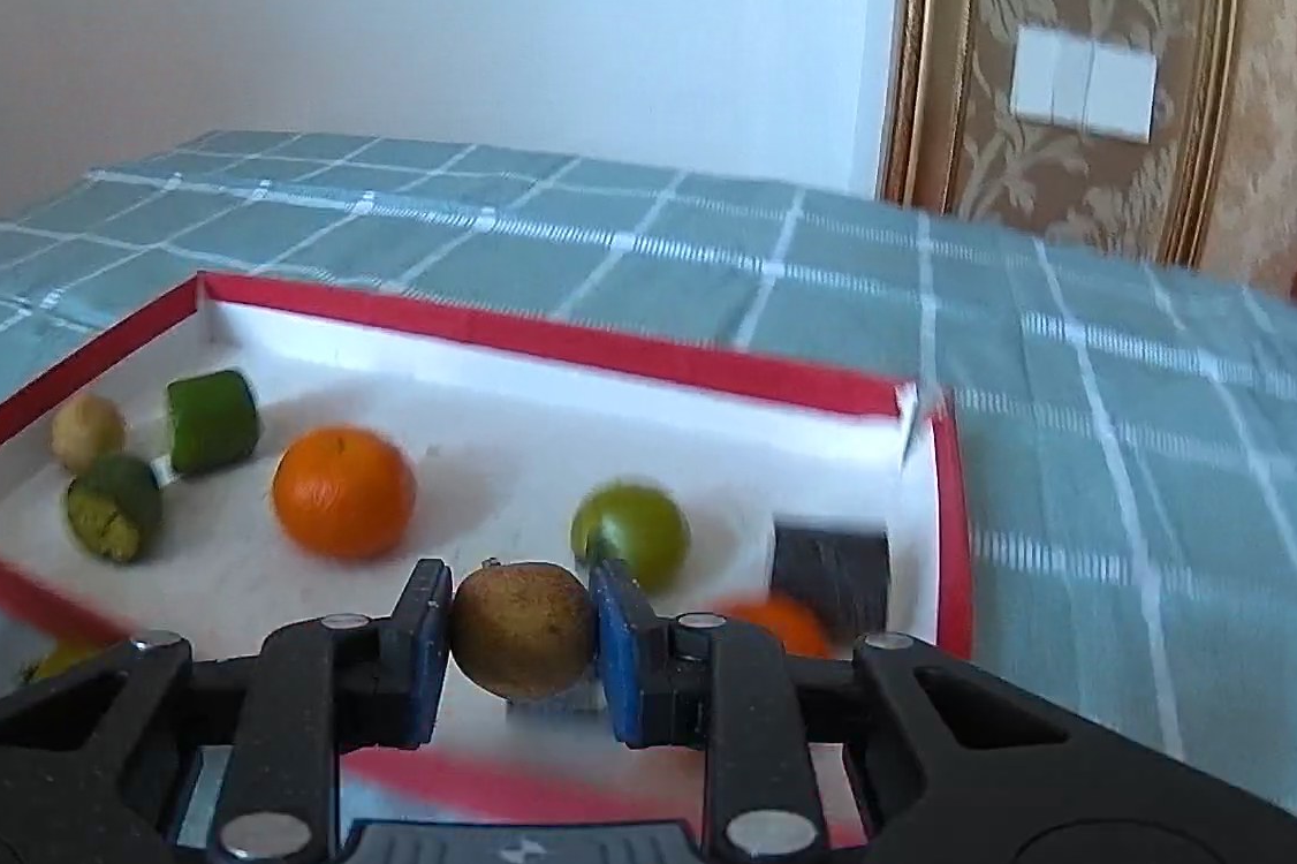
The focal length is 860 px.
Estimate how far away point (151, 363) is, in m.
0.344
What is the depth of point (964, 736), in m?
0.074
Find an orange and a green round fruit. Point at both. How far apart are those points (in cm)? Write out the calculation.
Orange: at (340, 484), depth ≈ 24.0 cm
Green round fruit: at (634, 521), depth ≈ 23.4 cm
Offset across the image ≈ 8.3 cm
Depth offset = 24.0 − 23.4 = 0.6 cm
Distance = √(offset across the image² + depth offset²) = √(8.3² + 0.6²) = 8.3 cm
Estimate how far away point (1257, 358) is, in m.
0.376
